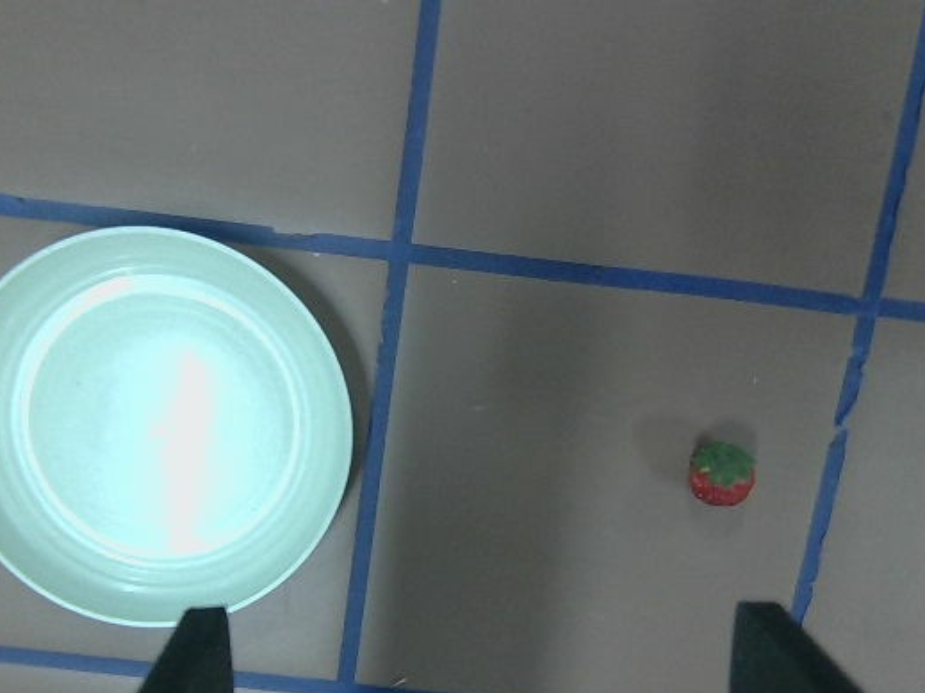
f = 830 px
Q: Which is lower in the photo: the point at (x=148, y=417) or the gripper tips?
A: the gripper tips
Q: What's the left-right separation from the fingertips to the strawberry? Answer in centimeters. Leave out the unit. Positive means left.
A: -13.1
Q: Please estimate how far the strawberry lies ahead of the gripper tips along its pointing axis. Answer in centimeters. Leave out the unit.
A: 24.9
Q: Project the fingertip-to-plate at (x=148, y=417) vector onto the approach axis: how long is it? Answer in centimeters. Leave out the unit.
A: 26.5
